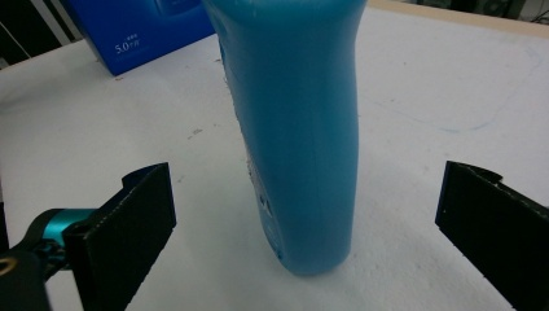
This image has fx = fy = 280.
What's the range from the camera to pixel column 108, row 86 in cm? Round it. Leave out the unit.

37

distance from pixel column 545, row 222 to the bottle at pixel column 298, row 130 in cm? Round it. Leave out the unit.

7

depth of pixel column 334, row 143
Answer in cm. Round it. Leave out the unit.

10

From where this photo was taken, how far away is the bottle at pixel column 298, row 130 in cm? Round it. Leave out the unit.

9

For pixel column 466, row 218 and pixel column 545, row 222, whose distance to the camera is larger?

pixel column 466, row 218

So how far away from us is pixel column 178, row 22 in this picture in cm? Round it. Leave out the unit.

40

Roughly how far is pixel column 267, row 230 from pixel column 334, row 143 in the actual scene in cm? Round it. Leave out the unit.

8

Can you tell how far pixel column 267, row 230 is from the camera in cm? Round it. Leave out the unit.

16

